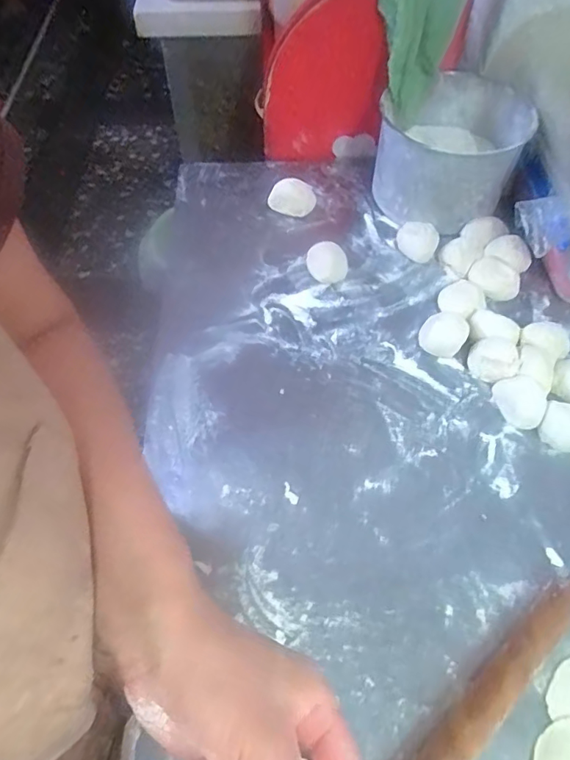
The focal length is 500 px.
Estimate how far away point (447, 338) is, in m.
0.626
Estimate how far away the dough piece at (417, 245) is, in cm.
72.9
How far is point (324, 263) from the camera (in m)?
0.687
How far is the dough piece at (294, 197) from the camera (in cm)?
78.3
